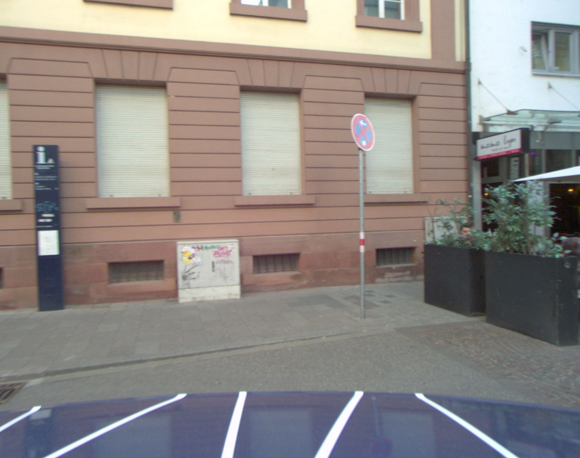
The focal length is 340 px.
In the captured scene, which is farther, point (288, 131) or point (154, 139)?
point (288, 131)

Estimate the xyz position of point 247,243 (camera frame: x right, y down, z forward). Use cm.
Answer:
(-87, 29, 672)

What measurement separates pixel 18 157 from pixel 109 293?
2.81m

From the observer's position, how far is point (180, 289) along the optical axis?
5.89m

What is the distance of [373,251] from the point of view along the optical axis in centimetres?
754

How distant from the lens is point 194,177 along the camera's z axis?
6275 millimetres

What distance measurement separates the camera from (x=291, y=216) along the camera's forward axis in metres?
7.01

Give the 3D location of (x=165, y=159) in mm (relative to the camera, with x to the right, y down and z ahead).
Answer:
(-2423, -1328, 6306)

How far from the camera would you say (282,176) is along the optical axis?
709cm

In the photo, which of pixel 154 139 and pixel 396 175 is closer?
pixel 154 139

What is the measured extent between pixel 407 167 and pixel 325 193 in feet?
7.20

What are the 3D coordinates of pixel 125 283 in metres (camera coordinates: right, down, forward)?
(-3.08, 1.02, 6.05)

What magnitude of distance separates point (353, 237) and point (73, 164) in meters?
5.57

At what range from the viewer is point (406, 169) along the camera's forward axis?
810 cm

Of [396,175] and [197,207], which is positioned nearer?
[197,207]

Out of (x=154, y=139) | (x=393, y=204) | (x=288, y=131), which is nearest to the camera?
(x=154, y=139)

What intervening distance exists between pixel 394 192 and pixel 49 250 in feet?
22.8

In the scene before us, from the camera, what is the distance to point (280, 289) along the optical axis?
6.89m

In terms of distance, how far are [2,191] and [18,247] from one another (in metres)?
1.06

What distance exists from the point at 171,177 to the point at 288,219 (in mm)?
2437

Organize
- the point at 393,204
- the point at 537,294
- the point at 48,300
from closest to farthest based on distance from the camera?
the point at 537,294
the point at 48,300
the point at 393,204

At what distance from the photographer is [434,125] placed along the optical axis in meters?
8.05

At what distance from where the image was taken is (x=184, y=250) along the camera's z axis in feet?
20.3
